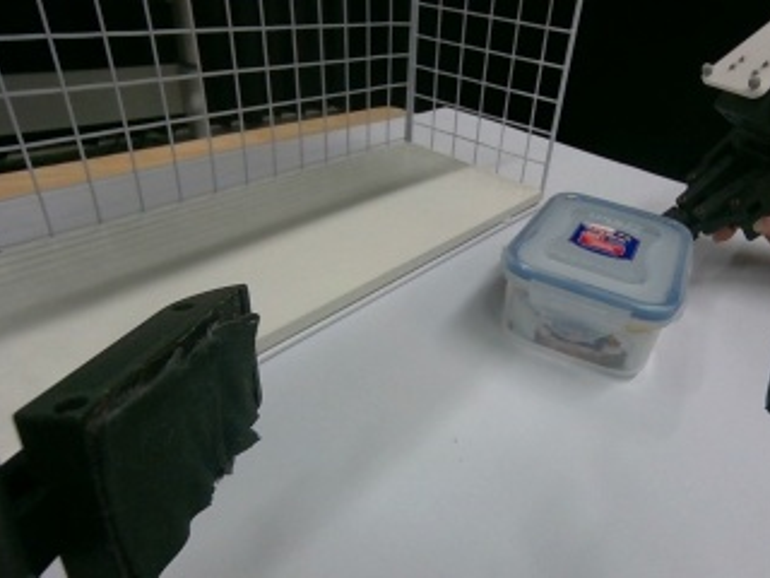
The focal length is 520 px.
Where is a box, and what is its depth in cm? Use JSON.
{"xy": [597, 258], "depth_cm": 28.0}
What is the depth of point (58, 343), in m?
0.231
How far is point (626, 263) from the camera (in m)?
0.281
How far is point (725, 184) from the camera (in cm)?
35.9
